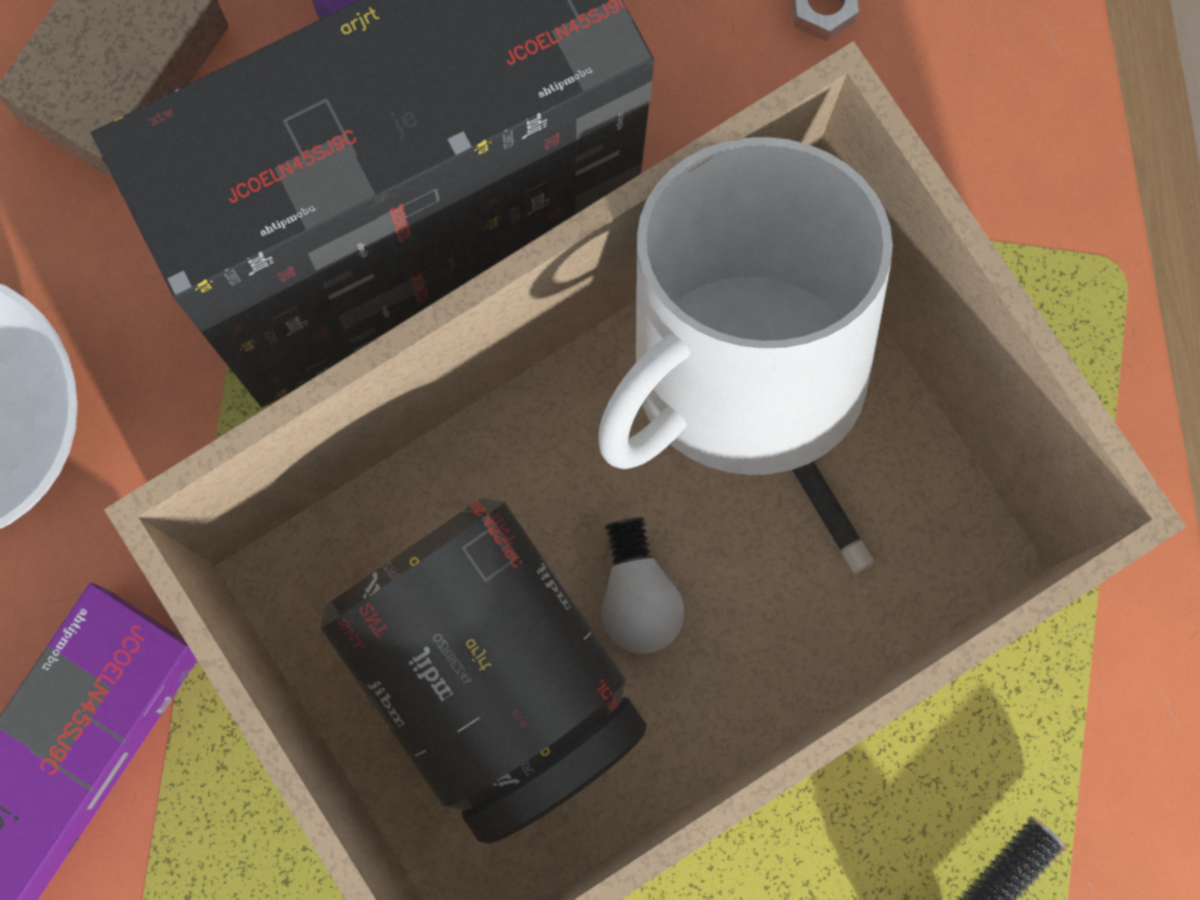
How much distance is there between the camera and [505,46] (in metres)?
0.74

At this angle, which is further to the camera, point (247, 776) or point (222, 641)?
point (247, 776)

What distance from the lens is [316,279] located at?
789mm

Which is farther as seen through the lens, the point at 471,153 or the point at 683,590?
the point at 683,590

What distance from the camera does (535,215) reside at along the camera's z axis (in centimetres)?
85.7

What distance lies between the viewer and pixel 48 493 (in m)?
0.93

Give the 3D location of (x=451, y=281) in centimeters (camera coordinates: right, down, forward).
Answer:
(-5.8, -6.6, 89.0)

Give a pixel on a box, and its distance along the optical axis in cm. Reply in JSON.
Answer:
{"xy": [376, 167], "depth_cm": 73.3}

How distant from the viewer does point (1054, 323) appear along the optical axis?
3.095 feet

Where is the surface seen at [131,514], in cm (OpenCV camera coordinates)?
(-15.6, 2.1, 75.6)

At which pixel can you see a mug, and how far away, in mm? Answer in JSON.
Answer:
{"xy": [760, 278], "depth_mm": 848}

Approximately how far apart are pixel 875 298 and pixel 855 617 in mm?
211

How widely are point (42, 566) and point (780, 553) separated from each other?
299 millimetres

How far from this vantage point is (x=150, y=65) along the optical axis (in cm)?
91.4

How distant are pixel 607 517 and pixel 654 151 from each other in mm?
156

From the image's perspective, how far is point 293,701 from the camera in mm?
887

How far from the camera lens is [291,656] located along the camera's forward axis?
0.92 meters

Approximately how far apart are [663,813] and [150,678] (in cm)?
20.9

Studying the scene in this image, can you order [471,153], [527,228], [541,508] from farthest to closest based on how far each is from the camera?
[541,508], [527,228], [471,153]
